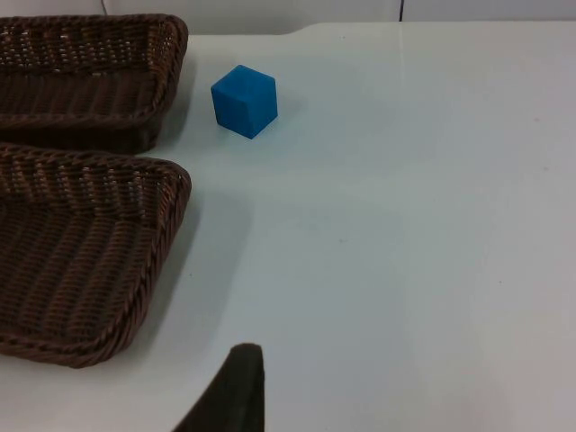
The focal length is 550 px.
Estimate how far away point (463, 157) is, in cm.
55.0
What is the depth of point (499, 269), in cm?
46.0
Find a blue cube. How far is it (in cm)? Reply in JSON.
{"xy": [244, 101], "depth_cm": 55.2}
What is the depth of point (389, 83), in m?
0.637
